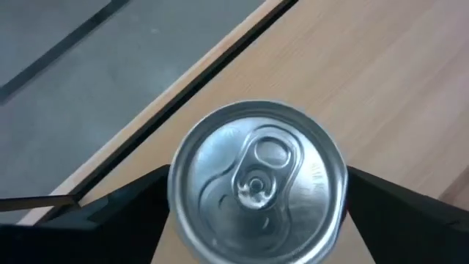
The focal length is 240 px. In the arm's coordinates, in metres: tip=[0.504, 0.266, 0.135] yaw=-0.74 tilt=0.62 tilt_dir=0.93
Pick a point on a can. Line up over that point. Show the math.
Can: at (258, 177)
Spot straight below the gripper: (258, 175)
Offset right in the picture: about -0.001 m
Offset up in the picture: about -0.002 m
Picture right, in the arm's axes = (cos(yaw), sin(yaw)) = (cos(-0.74), sin(-0.74)) = (0.738, -0.674)
Picture up, in the arm's axes = (-sin(yaw), cos(yaw)) = (0.674, 0.738)
Move = offset right * picture right + offset up * picture up = -0.001 * (0.738, -0.674) + (-0.002) * (0.674, 0.738) = (-0.002, -0.001) m
Target = tip + move = (0.504, 0.266) + (-0.002, -0.001) = (0.502, 0.265) m
Distance to move = sqrt((-0.002)^2 + (-0.001)^2) = 0.002 m
Lined up to begin with (within 0.02 m)? 0.002 < 0.02, so yes
